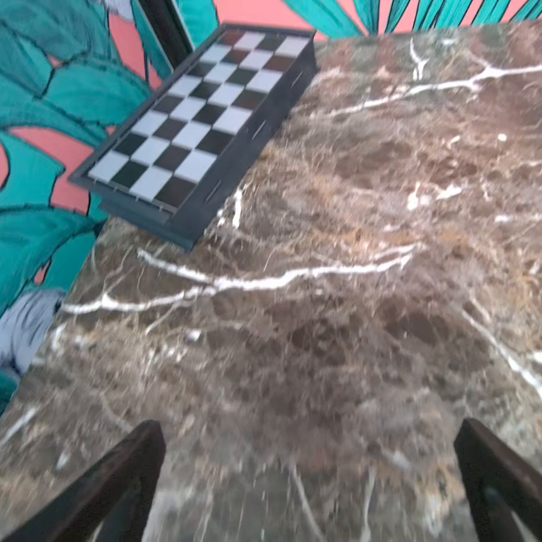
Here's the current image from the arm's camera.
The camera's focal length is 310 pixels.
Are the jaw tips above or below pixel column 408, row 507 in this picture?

above

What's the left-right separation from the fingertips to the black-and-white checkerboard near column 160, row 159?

5in left

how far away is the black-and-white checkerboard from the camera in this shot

about 10in

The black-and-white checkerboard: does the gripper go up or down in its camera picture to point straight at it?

up

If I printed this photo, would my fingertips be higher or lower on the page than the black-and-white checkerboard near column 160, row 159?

lower

